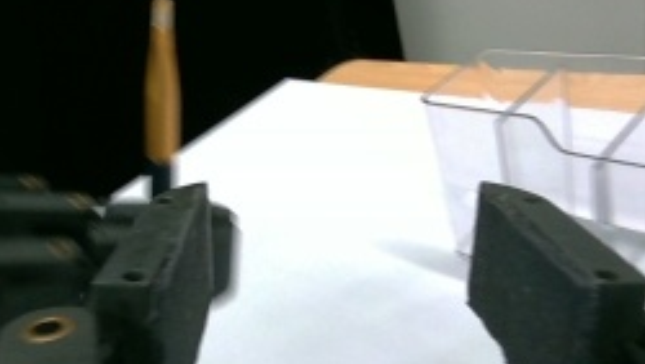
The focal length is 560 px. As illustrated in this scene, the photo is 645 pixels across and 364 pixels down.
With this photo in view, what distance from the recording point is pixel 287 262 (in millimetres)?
366

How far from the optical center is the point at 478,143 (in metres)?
0.268

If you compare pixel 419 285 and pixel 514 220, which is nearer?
pixel 514 220

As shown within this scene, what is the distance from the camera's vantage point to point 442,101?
0.273 metres

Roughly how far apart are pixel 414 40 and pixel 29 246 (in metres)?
1.709

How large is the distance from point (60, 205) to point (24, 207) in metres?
0.010

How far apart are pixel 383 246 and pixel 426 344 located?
0.278 ft

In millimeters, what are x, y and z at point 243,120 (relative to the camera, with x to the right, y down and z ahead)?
(-84, -65, 591)

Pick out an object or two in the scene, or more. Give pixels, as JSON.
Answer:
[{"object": "pen", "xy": [163, 86]}]

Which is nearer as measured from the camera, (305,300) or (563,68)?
(563,68)

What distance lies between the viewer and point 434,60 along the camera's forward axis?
5.729ft

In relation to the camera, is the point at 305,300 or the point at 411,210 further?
the point at 411,210

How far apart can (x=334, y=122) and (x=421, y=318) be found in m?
0.265

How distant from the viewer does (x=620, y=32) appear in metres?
1.380

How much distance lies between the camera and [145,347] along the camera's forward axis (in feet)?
0.237

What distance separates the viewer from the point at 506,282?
0.302 ft

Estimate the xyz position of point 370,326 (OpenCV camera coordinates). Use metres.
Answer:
(0.025, 0.077, 0.299)

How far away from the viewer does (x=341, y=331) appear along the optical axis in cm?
30.2
